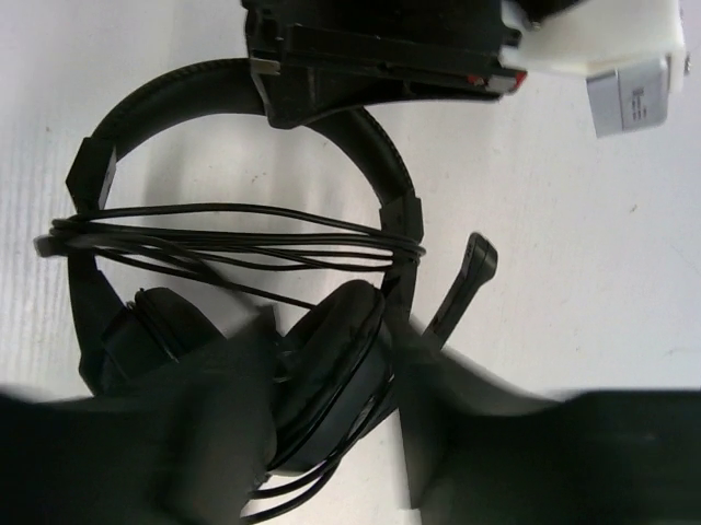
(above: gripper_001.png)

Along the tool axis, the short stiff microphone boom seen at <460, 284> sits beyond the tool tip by twenty-seven millimetres.
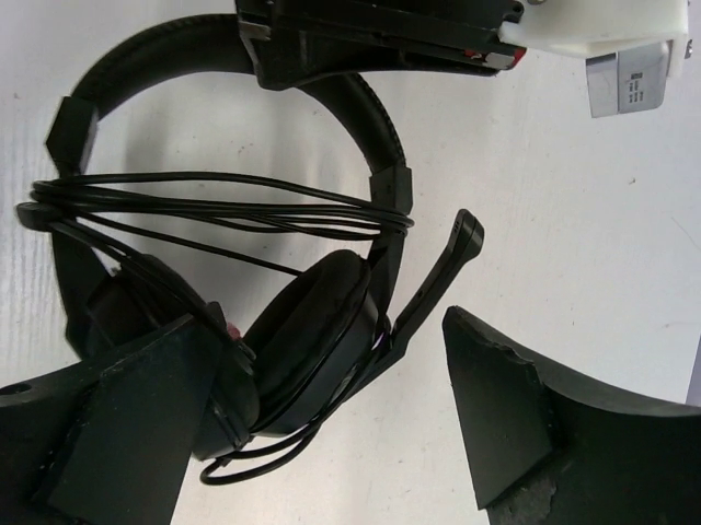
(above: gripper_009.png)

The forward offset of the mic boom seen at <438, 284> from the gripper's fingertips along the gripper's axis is thirty millimetres.
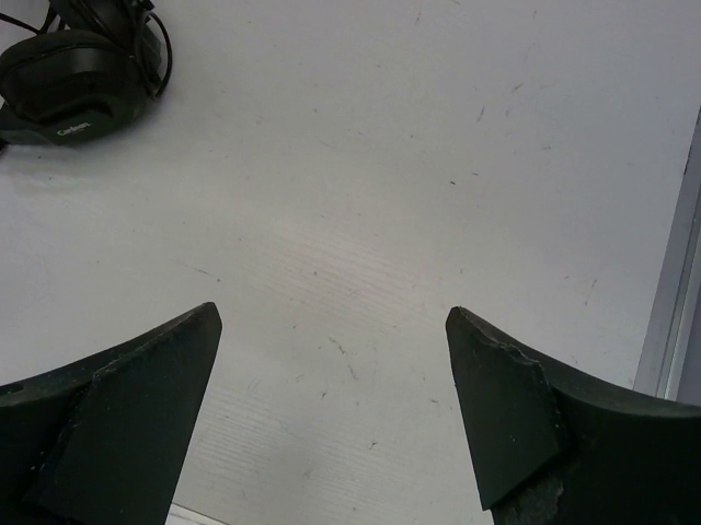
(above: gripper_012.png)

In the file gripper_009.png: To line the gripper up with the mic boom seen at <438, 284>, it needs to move forty-four millimetres right.
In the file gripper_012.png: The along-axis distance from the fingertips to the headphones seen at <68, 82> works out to one hundred eighty-two millimetres.
